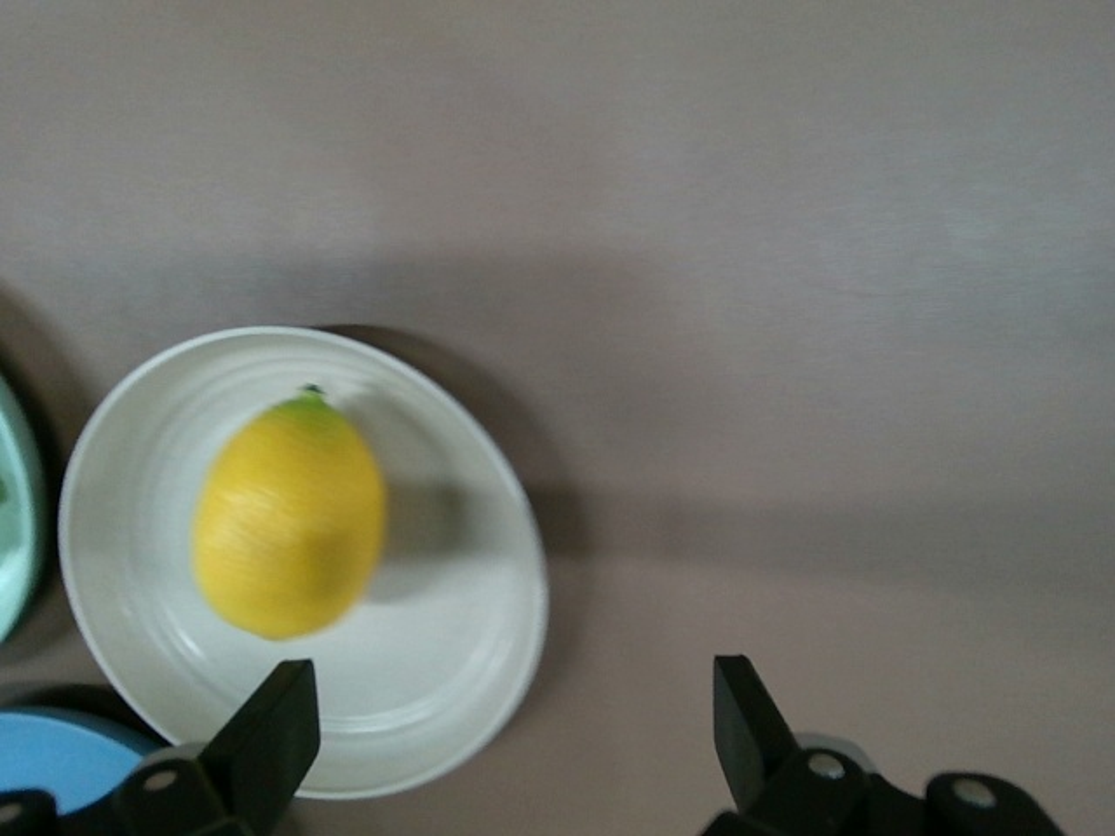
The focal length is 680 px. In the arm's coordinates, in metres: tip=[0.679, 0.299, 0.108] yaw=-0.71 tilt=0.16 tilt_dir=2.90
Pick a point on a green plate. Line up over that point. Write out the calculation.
Green plate: at (21, 465)
Going straight down, the gripper lands at: (570, 517)
Offset right in the picture ≈ -0.219 m
Offset up in the picture ≈ 0.024 m
Picture right, in the arm's axes = (cos(yaw), sin(yaw)) = (cos(-0.71), sin(-0.71)) = (0.758, -0.652)
Picture up, in the arm's axes = (-sin(yaw), cos(yaw)) = (0.652, 0.758)
Move = offset right × picture right + offset up × picture up = -0.219 × (0.758, -0.652) + 0.024 × (0.652, 0.758) = (-0.150, 0.161) m
New position = tip + move = (0.679, 0.299) + (-0.150, 0.161) = (0.529, 0.460) m
Distance to move = √((-0.150)² + 0.161²) = 0.220 m
Lined up already (within 0.02 m)? 0.220 ≥ 0.02, so no
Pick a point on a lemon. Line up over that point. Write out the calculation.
Lemon: at (291, 505)
Going straight down, the gripper lands at: (570, 517)
Offset right in the picture ≈ -0.083 m
Offset up in the picture ≈ 0.022 m
Picture right, in the arm's axes = (cos(yaw), sin(yaw)) = (cos(-0.71), sin(-0.71)) = (0.758, -0.652)
Picture up, in the arm's axes = (-sin(yaw), cos(yaw)) = (0.652, 0.758)
Move = offset right × picture right + offset up × picture up = -0.083 × (0.758, -0.652) + 0.022 × (0.652, 0.758) = (-0.049, 0.071) m
New position = tip + move = (0.679, 0.299) + (-0.049, 0.071) = (0.630, 0.370) m
Distance to move = √((-0.049)² + 0.071²) = 0.086 m
Lined up already (within 0.02 m)? 0.086 ≥ 0.02, so no
